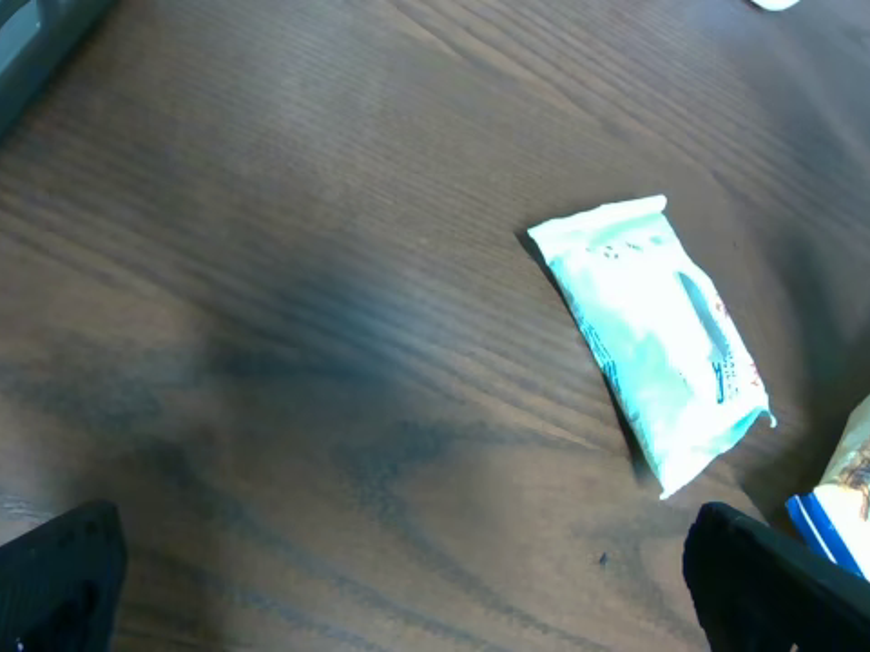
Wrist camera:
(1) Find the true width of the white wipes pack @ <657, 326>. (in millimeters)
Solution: Roughly 59 millimeters.
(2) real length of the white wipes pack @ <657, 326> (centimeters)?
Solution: Roughly 11.9 centimeters.
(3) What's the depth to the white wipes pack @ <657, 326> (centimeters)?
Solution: Roughly 24.4 centimeters.
